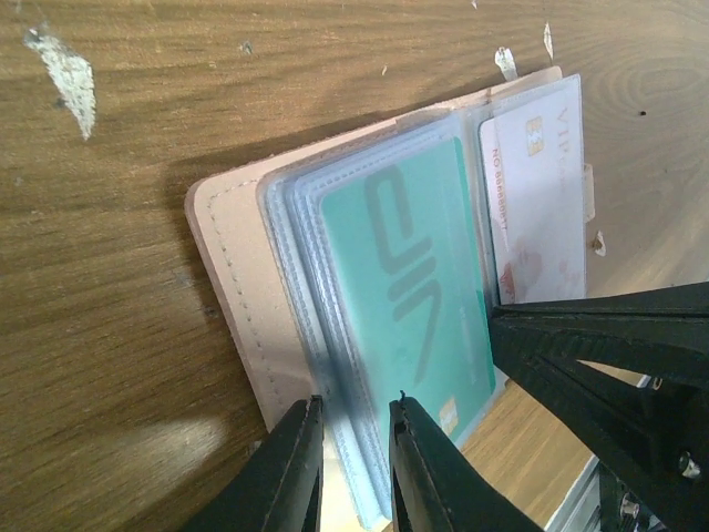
Question: The white card at (533, 143) and the teal card at (397, 222), which one is more close to the robot fingers? Answer in a sentence.
Answer: That's the teal card.

